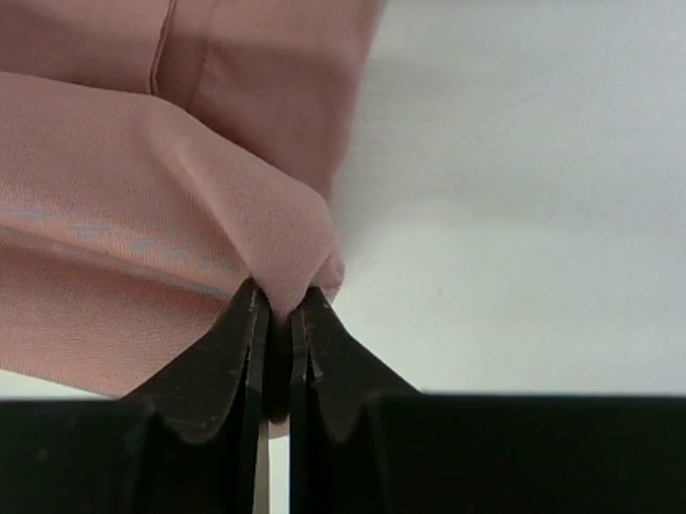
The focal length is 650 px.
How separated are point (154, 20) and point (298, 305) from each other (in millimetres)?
136

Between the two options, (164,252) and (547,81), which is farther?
(547,81)

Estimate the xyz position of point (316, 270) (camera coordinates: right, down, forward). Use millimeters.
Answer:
(-6, 3, 136)

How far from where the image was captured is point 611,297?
0.30 meters

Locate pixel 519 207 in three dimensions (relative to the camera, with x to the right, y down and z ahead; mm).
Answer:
(71, -21, 268)

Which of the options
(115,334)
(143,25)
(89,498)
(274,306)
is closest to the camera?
(89,498)

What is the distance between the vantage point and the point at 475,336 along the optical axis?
0.31 meters

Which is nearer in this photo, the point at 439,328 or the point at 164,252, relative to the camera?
the point at 164,252

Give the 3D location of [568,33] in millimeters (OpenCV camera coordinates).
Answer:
(78, -78, 226)

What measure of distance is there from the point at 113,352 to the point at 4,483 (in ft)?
0.41

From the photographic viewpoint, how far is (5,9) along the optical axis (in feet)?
0.68

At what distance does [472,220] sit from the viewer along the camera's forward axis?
272 mm

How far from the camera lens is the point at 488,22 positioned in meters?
0.22

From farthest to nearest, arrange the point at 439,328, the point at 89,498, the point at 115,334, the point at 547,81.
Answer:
1. the point at 439,328
2. the point at 547,81
3. the point at 115,334
4. the point at 89,498

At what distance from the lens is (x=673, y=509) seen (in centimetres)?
3.3

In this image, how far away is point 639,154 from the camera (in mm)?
255

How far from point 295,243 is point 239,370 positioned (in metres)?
0.05

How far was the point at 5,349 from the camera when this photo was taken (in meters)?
0.15

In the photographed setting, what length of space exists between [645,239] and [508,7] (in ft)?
0.39

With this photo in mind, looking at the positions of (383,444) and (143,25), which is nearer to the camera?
(383,444)

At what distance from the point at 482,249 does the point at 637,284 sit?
0.07 m

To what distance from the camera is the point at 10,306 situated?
0.487 feet

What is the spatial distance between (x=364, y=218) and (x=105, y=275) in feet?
0.47
